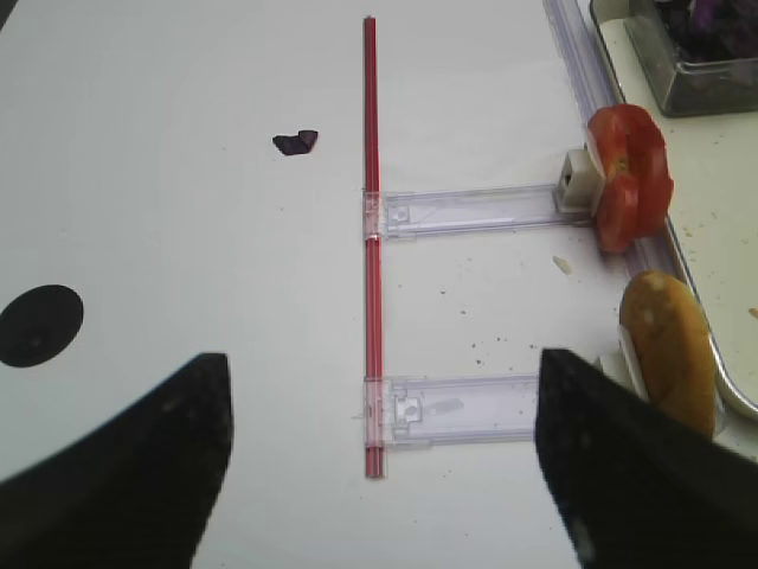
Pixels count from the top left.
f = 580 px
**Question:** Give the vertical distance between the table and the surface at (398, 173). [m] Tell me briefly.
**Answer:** The surface at (398, 173) is 0.000 m above the table.

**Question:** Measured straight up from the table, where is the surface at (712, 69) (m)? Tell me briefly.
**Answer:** Relative to the table, the height of the surface at (712, 69) is 0.042 m.

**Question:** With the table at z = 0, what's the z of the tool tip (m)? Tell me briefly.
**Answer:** The fingertips are 0.210 m off the table.

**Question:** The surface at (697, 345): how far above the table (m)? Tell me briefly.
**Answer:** Measured up from the table, the surface at (697, 345) is at 0.093 m.

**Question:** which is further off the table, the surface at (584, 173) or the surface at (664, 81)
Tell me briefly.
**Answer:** Of the surface at (584, 173) and the surface at (664, 81), the surface at (584, 173) is higher.

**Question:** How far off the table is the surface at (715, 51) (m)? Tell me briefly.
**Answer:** Measured up from the table, the surface at (715, 51) is at 0.034 m.

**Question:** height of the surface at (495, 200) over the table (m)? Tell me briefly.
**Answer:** Measured up from the table, the surface at (495, 200) is at 0.000 m.

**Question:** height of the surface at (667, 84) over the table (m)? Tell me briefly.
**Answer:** Measured up from the table, the surface at (667, 84) is at 0.024 m.

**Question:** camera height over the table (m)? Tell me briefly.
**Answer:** The lens's height over the table is 0.327 m.

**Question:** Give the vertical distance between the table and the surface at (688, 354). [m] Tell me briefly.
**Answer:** Measured up from the table, the surface at (688, 354) is at 0.089 m.

